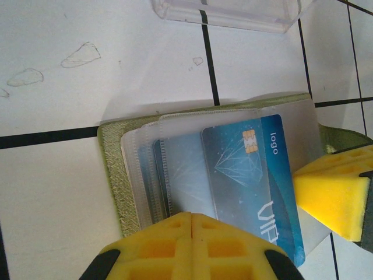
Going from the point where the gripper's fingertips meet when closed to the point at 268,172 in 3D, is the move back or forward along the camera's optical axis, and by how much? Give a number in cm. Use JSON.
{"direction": "forward", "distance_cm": 2.5}

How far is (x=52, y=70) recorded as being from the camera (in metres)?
0.082

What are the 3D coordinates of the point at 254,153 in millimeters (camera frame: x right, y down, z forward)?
(34, 6, 115)

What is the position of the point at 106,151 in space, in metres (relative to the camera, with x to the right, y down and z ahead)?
(-0.030, 0.004, 0.089)

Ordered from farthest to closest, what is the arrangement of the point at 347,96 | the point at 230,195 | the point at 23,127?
the point at 347,96 > the point at 230,195 > the point at 23,127

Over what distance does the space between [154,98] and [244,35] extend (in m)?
0.078

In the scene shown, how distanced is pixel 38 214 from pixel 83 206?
0.014 meters

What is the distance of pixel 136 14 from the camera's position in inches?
4.01

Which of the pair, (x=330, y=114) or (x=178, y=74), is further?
(x=330, y=114)

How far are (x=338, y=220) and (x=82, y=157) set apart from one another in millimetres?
123

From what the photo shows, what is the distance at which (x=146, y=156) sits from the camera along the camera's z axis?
92mm

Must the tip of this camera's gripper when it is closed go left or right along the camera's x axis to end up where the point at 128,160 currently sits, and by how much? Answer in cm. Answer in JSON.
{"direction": "left", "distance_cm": 2.4}

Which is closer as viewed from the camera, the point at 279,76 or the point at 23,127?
the point at 23,127

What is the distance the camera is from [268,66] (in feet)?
0.500

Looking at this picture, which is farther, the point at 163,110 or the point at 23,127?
the point at 163,110

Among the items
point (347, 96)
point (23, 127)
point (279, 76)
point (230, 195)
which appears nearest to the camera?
point (23, 127)

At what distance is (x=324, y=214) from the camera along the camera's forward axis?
119mm

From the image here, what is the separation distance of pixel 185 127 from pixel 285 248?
0.084 metres

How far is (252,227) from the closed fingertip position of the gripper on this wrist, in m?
0.036

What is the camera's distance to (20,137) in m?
0.076

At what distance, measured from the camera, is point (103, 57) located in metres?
0.093

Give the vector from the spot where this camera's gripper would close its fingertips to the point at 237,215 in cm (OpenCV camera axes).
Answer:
(2.3, 0.0, 1.3)

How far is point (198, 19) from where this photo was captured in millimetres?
120

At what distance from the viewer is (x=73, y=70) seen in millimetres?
86

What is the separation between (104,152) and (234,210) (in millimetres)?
63

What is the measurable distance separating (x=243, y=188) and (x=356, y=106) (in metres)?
0.194

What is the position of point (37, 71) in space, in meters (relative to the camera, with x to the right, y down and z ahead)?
(-0.052, -0.024, 0.080)
